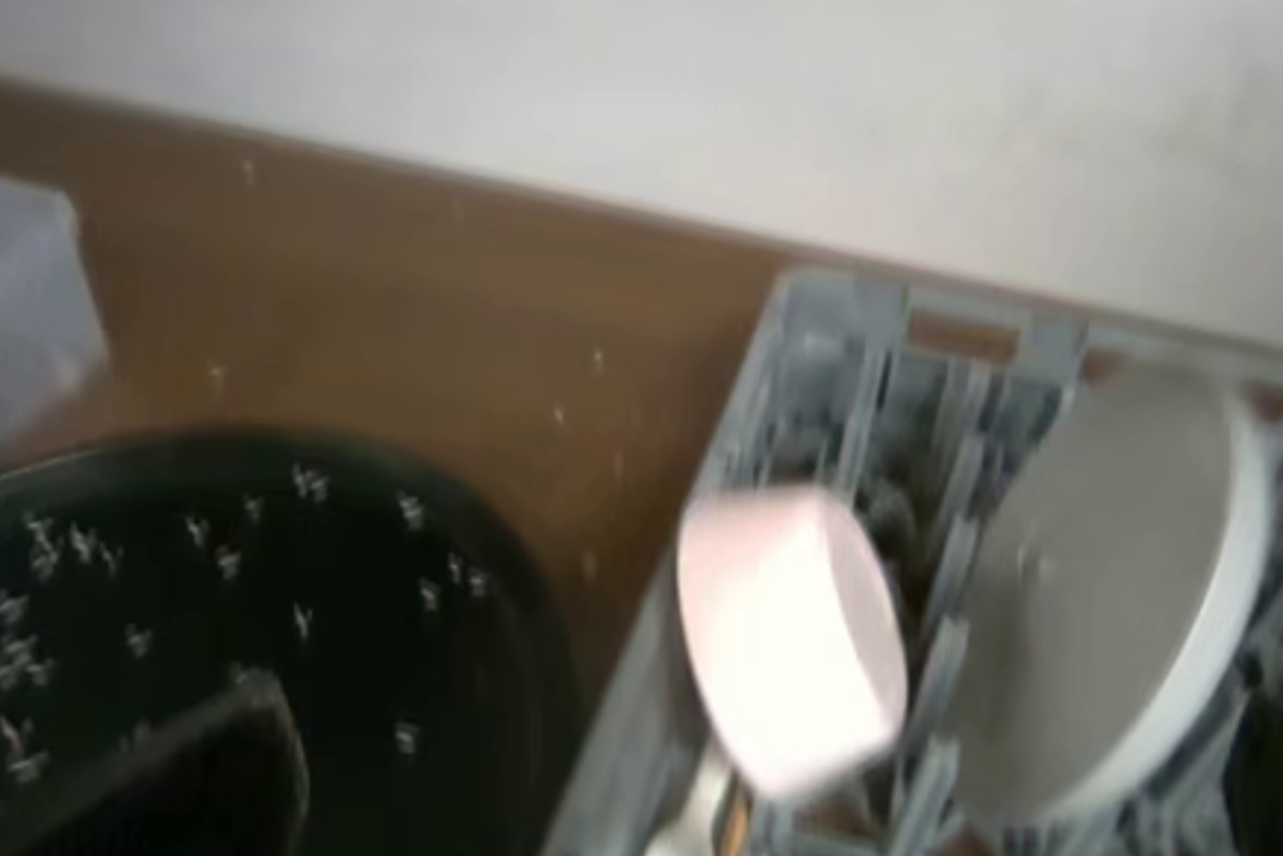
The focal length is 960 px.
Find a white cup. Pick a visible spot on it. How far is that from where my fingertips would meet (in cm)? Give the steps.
Where the fingertips would meet: pixel (748, 737), depth ≈ 9.5 cm
White cup: pixel (790, 610), depth ≈ 32.7 cm
Forward = object depth - fingertip depth = 32.7 - 9.5 = 23.2 cm
Right of the fingertips ≈ 1.4 cm
Down from the fingertips ≈ 4.2 cm
Distance = √(forward² + right² + down²) = √(23.2² + 1.4² + 4.2²) = 23.6 cm
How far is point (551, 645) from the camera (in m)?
0.432
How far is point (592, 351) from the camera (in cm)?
61.9
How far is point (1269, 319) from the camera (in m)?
0.689
